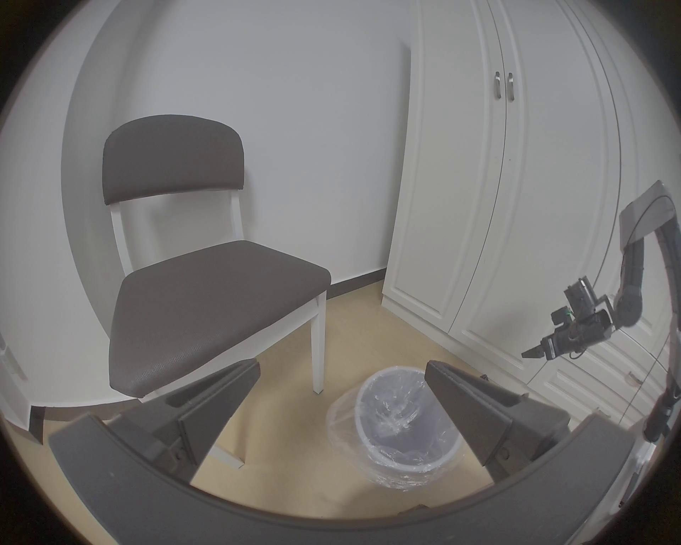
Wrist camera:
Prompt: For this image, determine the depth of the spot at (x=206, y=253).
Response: Maybe 39.8 centimetres.

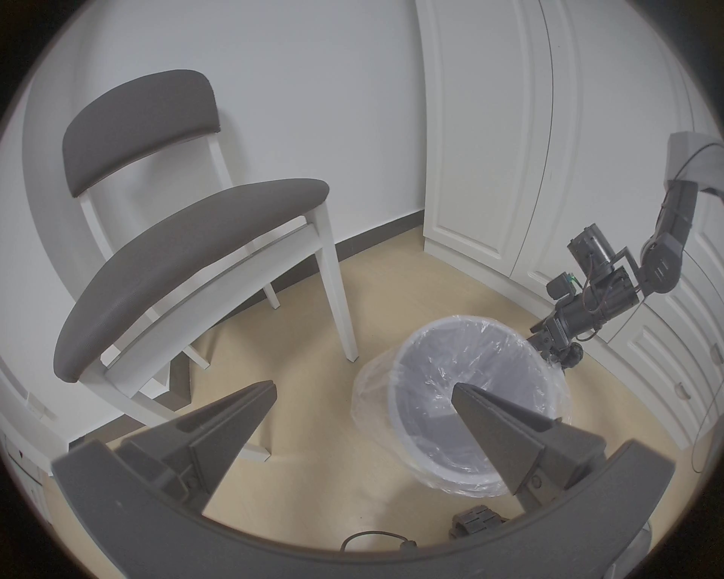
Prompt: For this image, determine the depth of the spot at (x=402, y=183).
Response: Maybe 86.9 centimetres.

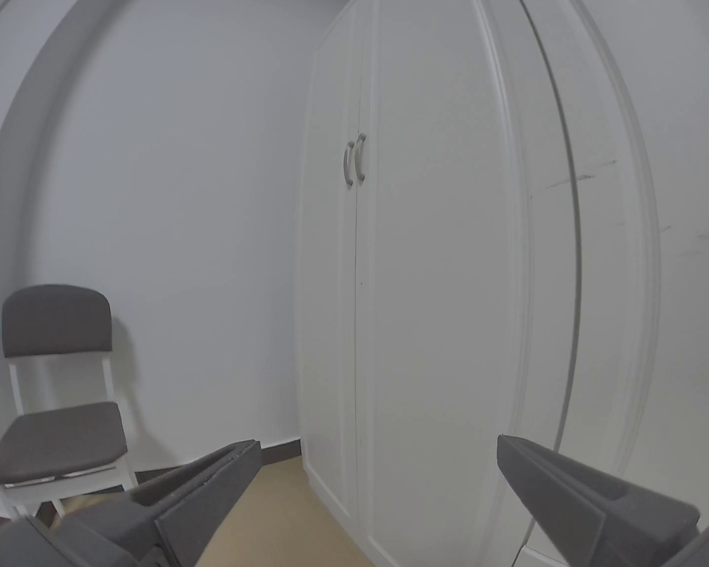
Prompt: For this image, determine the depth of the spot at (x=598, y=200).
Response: Maybe 17.4 centimetres.

